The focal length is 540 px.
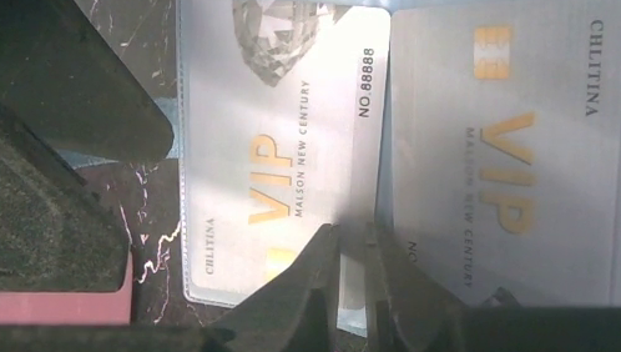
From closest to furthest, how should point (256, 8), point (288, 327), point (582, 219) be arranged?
point (288, 327) < point (582, 219) < point (256, 8)

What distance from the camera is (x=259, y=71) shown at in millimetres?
148

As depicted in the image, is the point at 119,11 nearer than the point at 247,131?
No

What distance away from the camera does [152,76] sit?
0.683 ft

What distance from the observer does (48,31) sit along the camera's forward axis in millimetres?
146

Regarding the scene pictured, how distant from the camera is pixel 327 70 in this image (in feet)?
0.46

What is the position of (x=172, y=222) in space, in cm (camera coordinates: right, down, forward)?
(-5.3, 1.8, 21.8)

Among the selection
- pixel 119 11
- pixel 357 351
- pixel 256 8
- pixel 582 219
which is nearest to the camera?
pixel 582 219

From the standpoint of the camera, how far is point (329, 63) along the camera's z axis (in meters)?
0.14

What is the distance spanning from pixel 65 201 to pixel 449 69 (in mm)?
81

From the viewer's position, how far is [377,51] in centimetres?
13.4

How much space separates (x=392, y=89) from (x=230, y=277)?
77 millimetres

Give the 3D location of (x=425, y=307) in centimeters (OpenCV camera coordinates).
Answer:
(1.8, 2.1, 8.4)

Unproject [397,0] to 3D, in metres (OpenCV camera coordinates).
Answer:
(0.021, -0.043, 0.131)

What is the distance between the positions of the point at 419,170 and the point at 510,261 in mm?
30

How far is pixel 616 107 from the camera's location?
9.8 cm

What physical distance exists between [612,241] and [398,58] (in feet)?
0.20

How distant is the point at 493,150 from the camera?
115 mm

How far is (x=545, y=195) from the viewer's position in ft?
0.36

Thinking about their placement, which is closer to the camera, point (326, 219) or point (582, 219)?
point (582, 219)

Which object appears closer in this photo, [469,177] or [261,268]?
[469,177]

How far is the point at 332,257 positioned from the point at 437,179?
0.101ft
